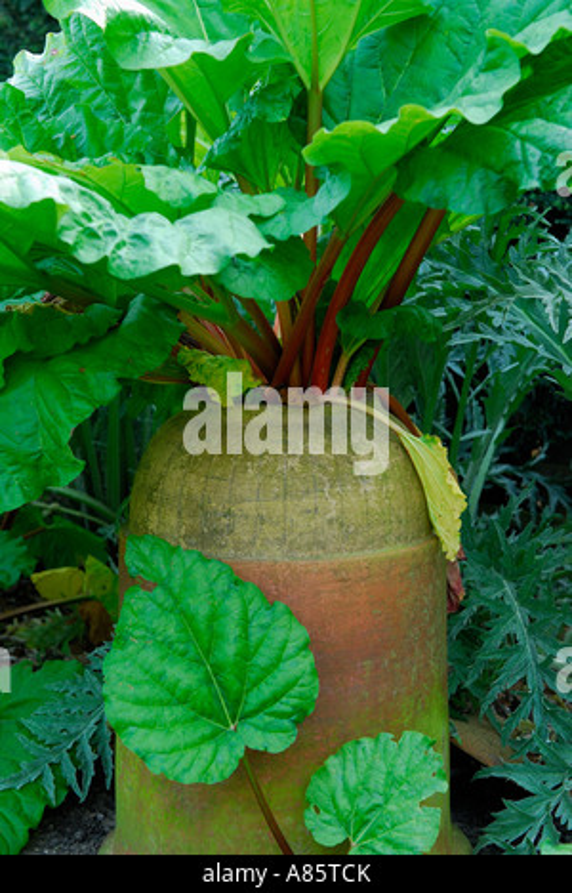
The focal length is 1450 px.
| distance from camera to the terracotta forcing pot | 144 cm. |
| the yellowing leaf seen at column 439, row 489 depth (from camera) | 151 cm. |
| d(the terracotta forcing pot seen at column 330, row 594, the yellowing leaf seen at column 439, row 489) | 17 cm. |
